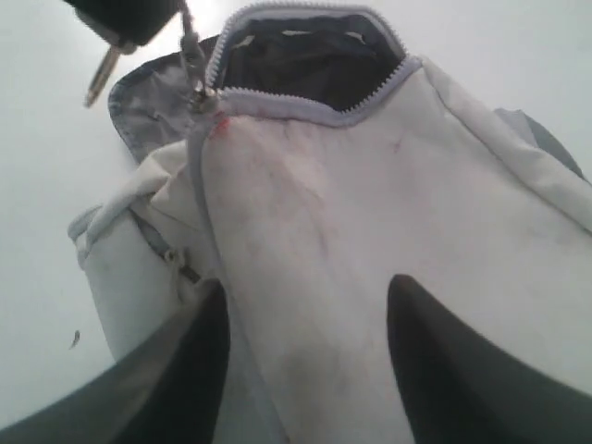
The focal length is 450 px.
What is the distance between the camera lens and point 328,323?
18.6 cm

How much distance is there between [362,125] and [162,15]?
0.15m

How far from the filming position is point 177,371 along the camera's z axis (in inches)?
3.15

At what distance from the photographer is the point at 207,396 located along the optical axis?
0.10m

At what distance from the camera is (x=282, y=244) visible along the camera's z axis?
19.5 cm

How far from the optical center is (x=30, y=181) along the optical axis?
393 mm

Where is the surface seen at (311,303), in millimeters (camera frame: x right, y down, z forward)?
(7, 42, 186)

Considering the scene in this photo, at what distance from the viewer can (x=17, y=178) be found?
0.40 m

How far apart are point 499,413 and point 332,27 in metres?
0.25

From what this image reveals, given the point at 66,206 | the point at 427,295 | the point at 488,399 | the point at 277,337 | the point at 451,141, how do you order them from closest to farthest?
the point at 488,399
the point at 427,295
the point at 277,337
the point at 451,141
the point at 66,206

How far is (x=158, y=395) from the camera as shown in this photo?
0.07m

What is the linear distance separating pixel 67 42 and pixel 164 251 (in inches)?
15.00

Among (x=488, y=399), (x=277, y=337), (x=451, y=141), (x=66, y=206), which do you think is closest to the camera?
(x=488, y=399)

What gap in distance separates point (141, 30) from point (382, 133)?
0.527 feet

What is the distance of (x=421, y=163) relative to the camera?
268 mm

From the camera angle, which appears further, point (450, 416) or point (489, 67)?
point (489, 67)

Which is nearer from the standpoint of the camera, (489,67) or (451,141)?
(451,141)

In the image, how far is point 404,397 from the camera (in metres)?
0.11

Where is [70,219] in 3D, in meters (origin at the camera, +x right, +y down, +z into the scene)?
(-0.180, 0.015, 0.369)

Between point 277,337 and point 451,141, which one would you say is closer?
point 277,337

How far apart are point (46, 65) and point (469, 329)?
0.51 meters

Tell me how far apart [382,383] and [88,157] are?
0.33m

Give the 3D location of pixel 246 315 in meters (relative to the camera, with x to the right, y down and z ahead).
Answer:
(-0.019, 0.045, 0.182)
